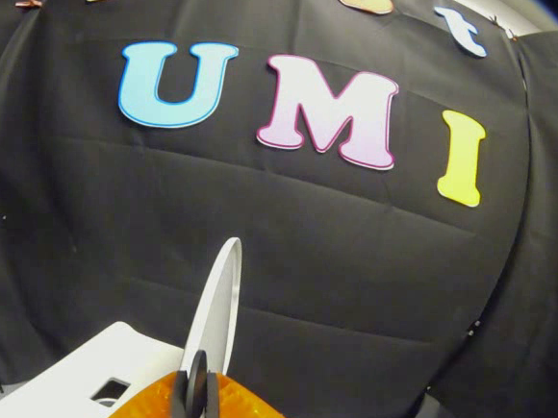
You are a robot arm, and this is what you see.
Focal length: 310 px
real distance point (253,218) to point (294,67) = 47 cm
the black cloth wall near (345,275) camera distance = 75 cm
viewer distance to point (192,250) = 72 cm
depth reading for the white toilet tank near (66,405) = 21 cm
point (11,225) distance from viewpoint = 69 cm
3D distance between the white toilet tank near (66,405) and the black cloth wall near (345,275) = 66 cm
